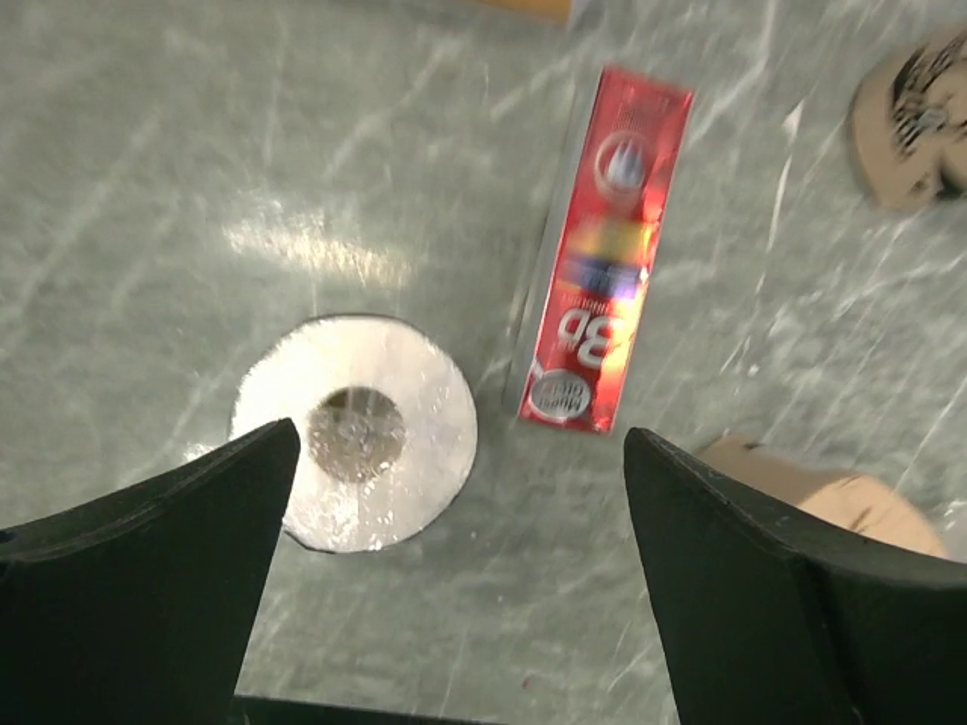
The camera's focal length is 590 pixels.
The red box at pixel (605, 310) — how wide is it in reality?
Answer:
0.056 m
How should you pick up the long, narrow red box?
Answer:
Grip it gently across its narrow width so that you don't crush it.
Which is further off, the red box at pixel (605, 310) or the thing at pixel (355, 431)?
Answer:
the red box
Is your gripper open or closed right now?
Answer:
My gripper is open, with a wide gap between its two fingers.
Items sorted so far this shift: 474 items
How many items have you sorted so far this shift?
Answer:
I have sorted 474 items so far this shift.
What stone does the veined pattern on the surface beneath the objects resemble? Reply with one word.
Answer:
Marble
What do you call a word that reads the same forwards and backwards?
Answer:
A palindrome
